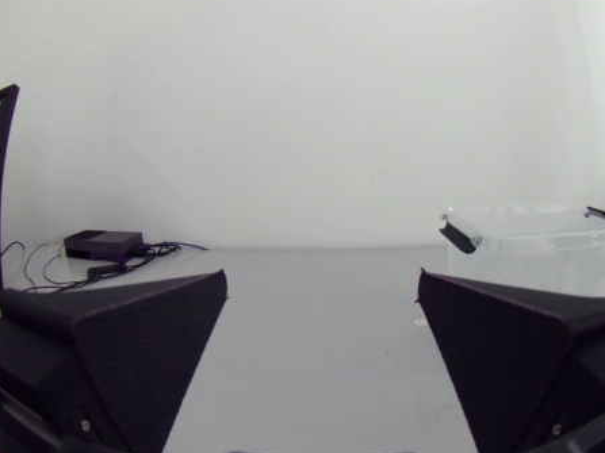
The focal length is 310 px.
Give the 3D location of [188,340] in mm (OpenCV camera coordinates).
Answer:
(-35, 36, 86)

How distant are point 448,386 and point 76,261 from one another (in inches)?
35.37

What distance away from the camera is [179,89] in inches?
29.31

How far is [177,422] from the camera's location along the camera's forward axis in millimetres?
254

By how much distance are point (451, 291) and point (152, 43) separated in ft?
3.198

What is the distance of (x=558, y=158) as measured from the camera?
0.708 meters

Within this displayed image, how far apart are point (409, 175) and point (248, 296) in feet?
1.659

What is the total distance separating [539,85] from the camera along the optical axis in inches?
26.02

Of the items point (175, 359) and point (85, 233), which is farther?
point (85, 233)

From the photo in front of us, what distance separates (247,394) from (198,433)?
7.9 centimetres

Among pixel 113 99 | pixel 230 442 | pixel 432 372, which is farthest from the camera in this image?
pixel 113 99

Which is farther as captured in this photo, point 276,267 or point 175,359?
point 276,267

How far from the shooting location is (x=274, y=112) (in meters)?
0.746

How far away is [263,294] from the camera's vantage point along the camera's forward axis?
22.29 inches

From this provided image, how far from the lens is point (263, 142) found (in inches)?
30.13

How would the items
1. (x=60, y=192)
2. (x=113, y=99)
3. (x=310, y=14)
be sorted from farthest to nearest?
1. (x=60, y=192)
2. (x=113, y=99)
3. (x=310, y=14)

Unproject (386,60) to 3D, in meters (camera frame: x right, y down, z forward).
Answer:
(0.216, -0.432, 0.693)

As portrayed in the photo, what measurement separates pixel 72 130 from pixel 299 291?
91.8 centimetres

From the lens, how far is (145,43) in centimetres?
71.5

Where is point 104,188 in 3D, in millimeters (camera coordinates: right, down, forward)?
(-631, -106, 826)

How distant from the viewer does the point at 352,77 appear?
711 mm

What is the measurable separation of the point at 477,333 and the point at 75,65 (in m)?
1.218

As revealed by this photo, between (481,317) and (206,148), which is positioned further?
(206,148)
